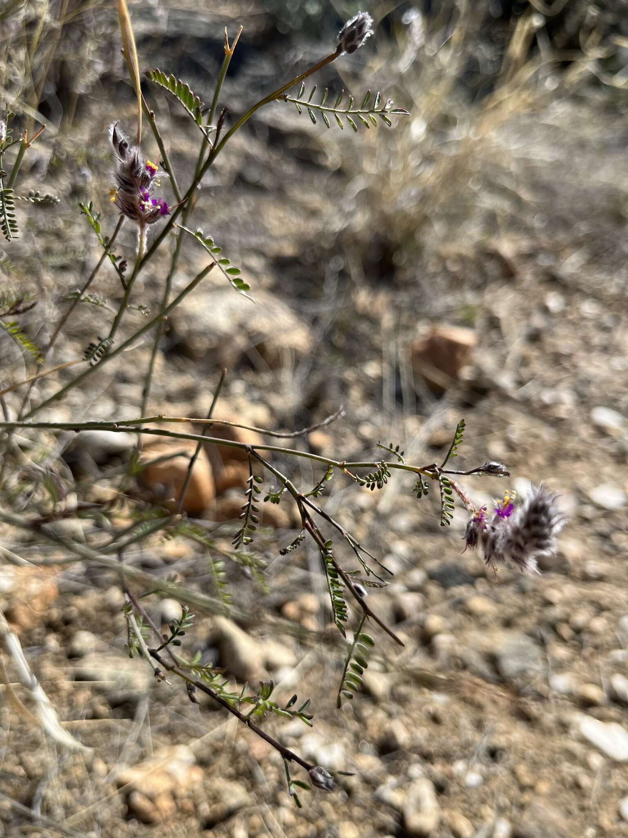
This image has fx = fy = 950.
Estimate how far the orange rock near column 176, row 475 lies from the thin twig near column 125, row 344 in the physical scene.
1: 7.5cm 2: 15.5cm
2: 15.5cm
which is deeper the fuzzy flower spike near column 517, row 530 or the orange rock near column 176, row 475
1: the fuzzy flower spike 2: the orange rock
2: the orange rock
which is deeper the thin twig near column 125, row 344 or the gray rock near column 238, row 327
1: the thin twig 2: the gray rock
2: the gray rock
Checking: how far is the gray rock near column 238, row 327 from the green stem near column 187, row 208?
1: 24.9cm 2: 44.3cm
1: 24.9cm
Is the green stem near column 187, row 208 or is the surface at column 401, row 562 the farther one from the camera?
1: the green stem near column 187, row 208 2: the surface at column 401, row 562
2: the surface at column 401, row 562
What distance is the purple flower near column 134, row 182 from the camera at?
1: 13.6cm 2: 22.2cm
2: 22.2cm
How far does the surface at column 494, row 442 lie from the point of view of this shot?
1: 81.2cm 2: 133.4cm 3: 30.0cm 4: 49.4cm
4: 49.4cm
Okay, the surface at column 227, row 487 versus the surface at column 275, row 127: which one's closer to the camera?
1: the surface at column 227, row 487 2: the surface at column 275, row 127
1: the surface at column 227, row 487
